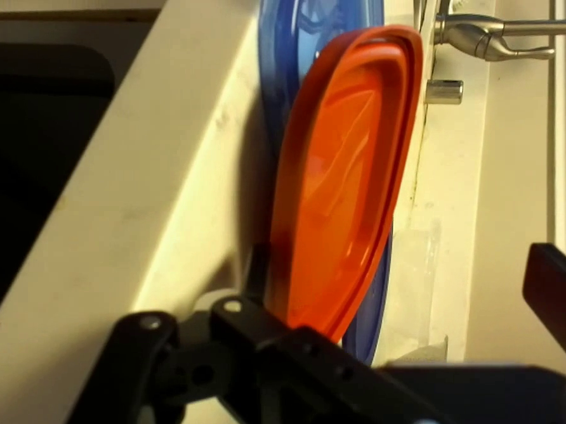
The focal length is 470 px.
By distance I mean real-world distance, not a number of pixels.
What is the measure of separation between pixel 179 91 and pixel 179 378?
8.9cm

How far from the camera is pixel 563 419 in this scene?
6.8 cm

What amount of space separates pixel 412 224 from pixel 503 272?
17.1cm

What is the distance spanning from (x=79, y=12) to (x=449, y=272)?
65.6cm

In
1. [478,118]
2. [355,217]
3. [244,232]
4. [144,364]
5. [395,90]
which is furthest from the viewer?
[478,118]

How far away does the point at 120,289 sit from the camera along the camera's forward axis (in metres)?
0.124

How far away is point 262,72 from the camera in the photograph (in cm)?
17.3

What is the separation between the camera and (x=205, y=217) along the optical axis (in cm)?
14.7

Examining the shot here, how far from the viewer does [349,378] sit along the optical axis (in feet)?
0.273

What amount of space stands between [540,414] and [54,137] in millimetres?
292

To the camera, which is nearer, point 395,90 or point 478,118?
point 395,90

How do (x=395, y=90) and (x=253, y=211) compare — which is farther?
(x=395, y=90)

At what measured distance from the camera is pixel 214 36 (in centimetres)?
16.3

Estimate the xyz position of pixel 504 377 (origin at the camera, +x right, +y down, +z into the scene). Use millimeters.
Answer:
(44, 33, 90)

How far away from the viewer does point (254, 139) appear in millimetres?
175

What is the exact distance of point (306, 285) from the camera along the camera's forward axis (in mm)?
227

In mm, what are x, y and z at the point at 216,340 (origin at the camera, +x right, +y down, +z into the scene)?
(-16, 31, 114)

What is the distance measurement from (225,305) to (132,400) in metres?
0.036

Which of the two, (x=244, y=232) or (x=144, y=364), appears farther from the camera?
(x=244, y=232)

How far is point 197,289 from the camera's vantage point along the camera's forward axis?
147 mm

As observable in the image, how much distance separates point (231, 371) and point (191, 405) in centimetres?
3.6

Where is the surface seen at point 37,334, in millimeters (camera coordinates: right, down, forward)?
(-62, 31, 123)

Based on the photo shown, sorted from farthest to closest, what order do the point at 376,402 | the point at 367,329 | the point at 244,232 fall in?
the point at 367,329, the point at 244,232, the point at 376,402
